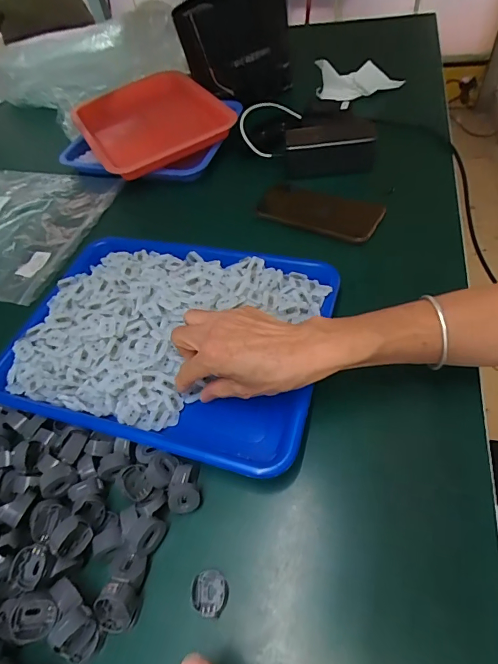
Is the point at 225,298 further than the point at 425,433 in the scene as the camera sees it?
Yes

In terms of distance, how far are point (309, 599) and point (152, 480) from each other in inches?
5.86

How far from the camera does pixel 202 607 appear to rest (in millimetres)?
287

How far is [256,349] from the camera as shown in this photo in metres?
0.321

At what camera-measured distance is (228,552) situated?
0.307 m

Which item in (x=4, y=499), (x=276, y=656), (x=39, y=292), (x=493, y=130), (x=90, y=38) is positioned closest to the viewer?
(x=276, y=656)

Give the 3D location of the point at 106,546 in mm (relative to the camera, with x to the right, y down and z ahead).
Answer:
(-109, 164, 304)

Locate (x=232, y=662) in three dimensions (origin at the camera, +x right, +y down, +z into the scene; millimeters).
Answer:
(-12, 228, 273)

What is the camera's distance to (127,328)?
1.364 feet

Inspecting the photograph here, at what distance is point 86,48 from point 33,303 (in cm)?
64.3

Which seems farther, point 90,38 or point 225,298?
point 90,38

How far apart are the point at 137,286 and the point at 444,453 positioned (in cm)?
34.3

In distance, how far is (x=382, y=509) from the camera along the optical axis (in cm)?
32.0

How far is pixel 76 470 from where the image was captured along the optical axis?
13.44 inches

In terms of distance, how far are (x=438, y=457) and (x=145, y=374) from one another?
10.74 inches

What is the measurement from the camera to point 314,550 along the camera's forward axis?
0.994ft

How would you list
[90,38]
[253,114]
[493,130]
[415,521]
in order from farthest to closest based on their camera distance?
[493,130] > [90,38] > [253,114] > [415,521]

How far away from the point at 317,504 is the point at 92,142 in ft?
2.080

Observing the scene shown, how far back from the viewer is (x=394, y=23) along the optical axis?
88.5 centimetres

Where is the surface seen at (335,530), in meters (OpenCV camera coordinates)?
(0.068, 0.155, 0.312)

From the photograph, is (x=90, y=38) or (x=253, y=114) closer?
(x=253, y=114)

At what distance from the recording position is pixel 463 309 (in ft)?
1.023

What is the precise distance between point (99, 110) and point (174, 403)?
0.640 meters
